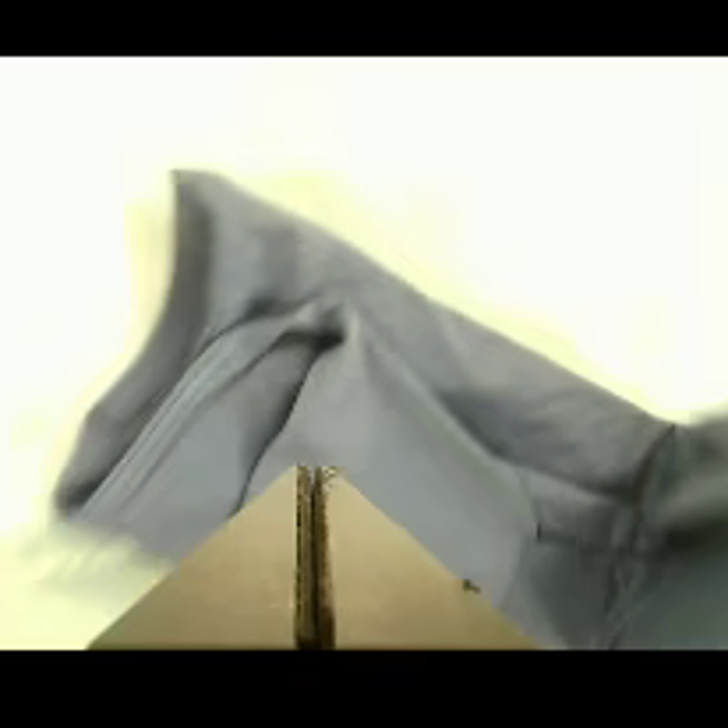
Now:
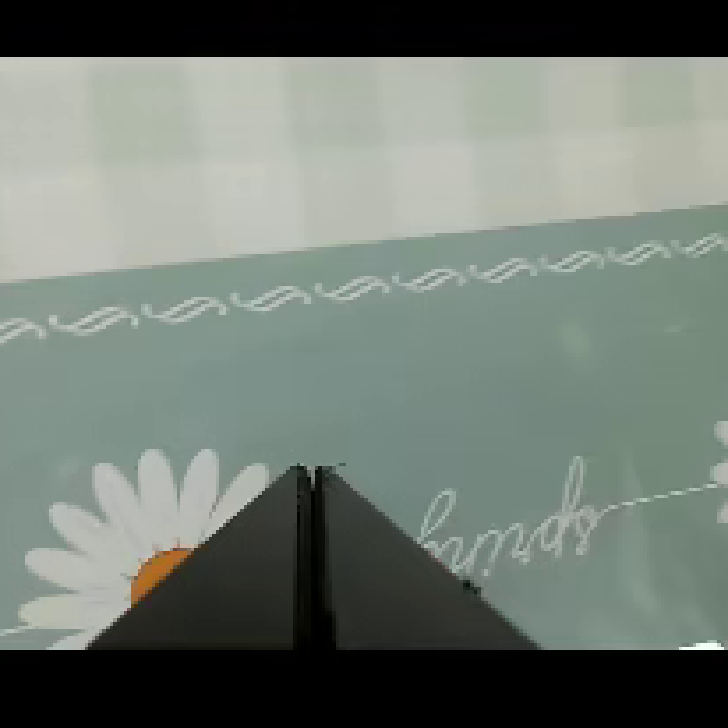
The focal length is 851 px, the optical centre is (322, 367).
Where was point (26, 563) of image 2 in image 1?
out of view
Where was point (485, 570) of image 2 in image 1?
out of view
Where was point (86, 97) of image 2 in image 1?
out of view
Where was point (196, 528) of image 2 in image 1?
out of view
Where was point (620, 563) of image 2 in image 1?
out of view
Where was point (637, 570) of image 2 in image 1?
out of view
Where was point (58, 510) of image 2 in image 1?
out of view
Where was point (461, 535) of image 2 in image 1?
out of view
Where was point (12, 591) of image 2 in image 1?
out of view
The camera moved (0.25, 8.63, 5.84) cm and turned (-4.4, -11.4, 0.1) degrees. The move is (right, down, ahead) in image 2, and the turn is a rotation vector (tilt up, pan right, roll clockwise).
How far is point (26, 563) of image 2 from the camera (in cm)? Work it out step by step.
Match in image 1: out of view, so can't triangulate
Depth by eye ≈ 31.9 cm
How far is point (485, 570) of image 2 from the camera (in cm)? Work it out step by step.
Match in image 1: out of view, so can't triangulate
Depth by eye ≈ 37.2 cm
